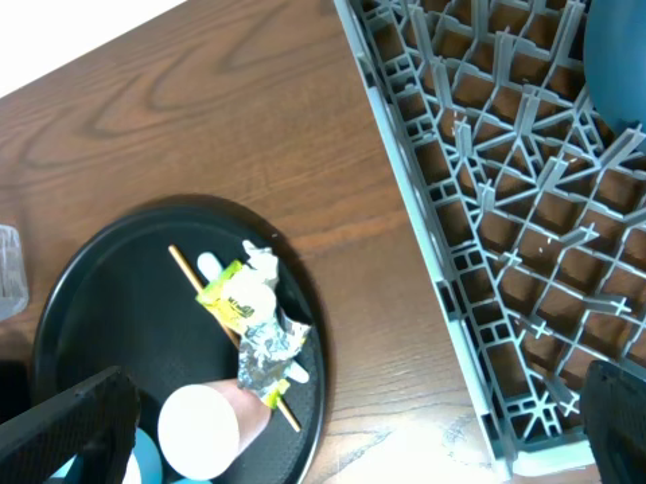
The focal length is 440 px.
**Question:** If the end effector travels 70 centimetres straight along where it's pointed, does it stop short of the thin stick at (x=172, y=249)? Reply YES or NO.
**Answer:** NO.

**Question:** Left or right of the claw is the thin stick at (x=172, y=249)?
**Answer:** Left.

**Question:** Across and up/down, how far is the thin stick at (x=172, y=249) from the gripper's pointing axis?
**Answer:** Left by 20.8 centimetres, down by 13.7 centimetres.

